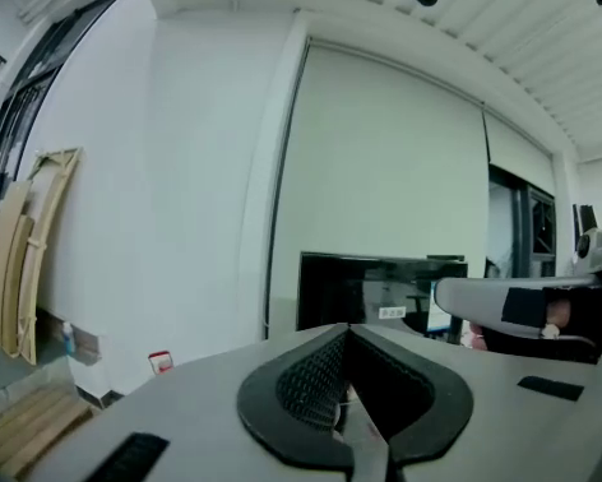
What's the camera's distance to the spot at (352, 281)?

344mm

If you measured straight from the spot at (416, 372) to the fridge at pixel (365, 286) with a ruler, what would you get?

297mm

distance from the spot at (291, 140) to the spot at (274, 251)?

643mm

What's the straight distance from the spot at (412, 277) over to the spot at (222, 347)?

945mm

Estimate the camera's range to the spot at (276, 283).

1029mm

Say whether the spot at (222, 347) sits closer to the lens than the spot at (412, 277) does. Write 1 for yes and 0 for no.

0

From this vantage point, how far off is the fridge at pixel (365, 286)?

344mm

How far does the camera sit from the spot at (416, 372)?

59mm

